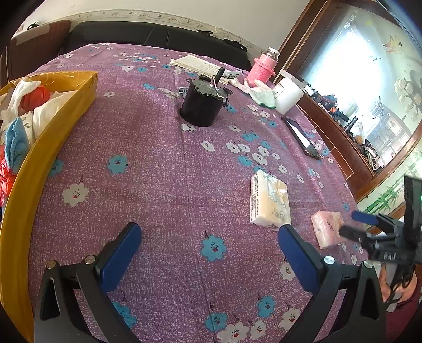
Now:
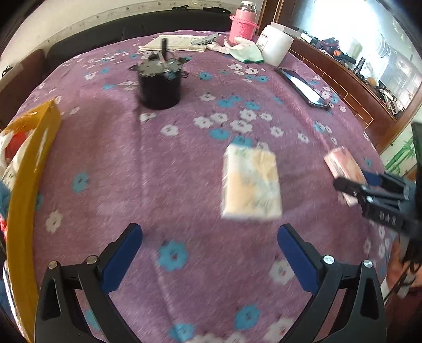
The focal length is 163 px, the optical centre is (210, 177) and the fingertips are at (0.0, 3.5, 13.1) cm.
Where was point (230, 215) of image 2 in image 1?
[260, 220]
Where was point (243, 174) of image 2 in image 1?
[269, 193]
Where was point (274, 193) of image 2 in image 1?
[287, 210]
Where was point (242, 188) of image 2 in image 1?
[269, 202]
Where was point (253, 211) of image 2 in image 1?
[275, 219]
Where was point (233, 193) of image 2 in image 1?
[263, 204]
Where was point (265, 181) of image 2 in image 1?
[281, 201]
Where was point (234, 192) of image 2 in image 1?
[264, 204]
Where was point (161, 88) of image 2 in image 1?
[205, 108]
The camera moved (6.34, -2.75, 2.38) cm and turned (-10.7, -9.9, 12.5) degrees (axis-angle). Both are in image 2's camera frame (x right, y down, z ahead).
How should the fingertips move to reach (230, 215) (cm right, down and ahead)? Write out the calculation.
In image 1: (260, 220)
Lens distortion: small
With the camera's turn undone = (260, 220) rotated by (10.7, 9.9, -12.5) degrees = (296, 175)
Shift in x = 296 - 230 = 66 px
Pixels from centre = 296 - 210 = 86 px
Depth = (focal length · move right - pixels from centre · move ahead) / shift = (163 · 6.34 - 86 · 2.38) / 66 = (1033.42 - 204.68) / 66 = 828.74 / 66 = 12.6 cm
Right of the camera = (x - centre x) · depth / focal length = (230 - 210) · 12.6 / 163 = 1.5 cm
Down from the camera = (y - centre y) · depth / focal length = (215 - 177) · 12.6 / 163 = 2.9 cm
From the fingertips = (right, down, depth) - fingertips = (1.5, 2.9, 12.6) - (0.0, 3.5, 13.1) = (1.5, -0.6, -0.5) cm
Would the fingertips close on that exact spot? yes
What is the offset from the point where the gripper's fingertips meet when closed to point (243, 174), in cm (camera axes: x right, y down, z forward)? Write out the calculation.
In image 1: (269, 193)
Lens distortion: small
With the camera's turn undone = (269, 193) rotated by (10.7, 9.9, -12.5) degrees = (303, 145)
Shift in x = 303 - 243 = 60 px
Pixels from centre = 303 - 210 = 93 px
Depth = (focal length · move right - pixels from centre · move ahead) / shift = (163 · 6.34 - 93 · 2.38) / 60 = (1033.42 - 221.34) / 60 = 812.08 / 60 = 13.5 cm
Right of the camera = (x - centre x) · depth / focal length = (243 - 210) · 13.5 / 163 = 2.7 cm
Down from the camera = (y - centre y) · depth / focal length = (174 - 177) · 13.5 / 163 = -0.2 cm
From the fingertips = (right, down, depth) - fingertips = (2.7, -0.2, 13.5) - (0.0, 3.5, 13.1) = (2.7, -3.7, 0.4) cm
Would the fingertips close on that exact spot? no
